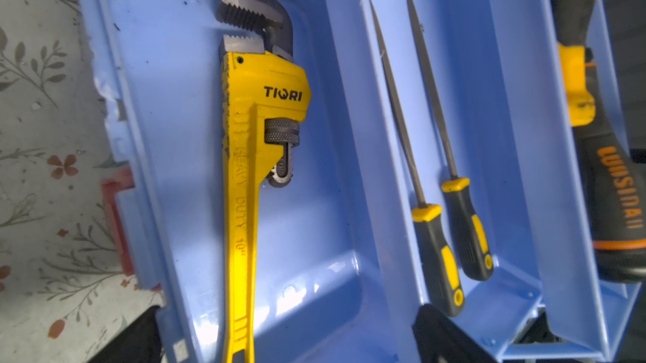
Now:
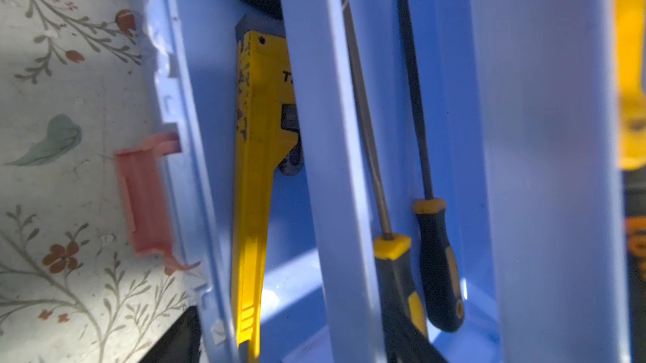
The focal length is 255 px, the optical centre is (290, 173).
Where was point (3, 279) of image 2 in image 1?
[95, 254]
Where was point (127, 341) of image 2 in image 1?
hidden
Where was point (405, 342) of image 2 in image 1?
on the gripper
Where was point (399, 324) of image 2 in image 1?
on the gripper
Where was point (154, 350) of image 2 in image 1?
on the gripper
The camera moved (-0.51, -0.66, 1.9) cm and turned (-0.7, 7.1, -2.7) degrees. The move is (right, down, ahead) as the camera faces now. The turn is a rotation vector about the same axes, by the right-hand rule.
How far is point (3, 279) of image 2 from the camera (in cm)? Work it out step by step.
In image 1: (95, 254)
Lens distortion: small, but non-square pixels can throw off triangulation
Depth: about 10.4 cm
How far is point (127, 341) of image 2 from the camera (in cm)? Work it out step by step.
In image 1: hidden, so can't triangulate
Depth: about 12.8 cm
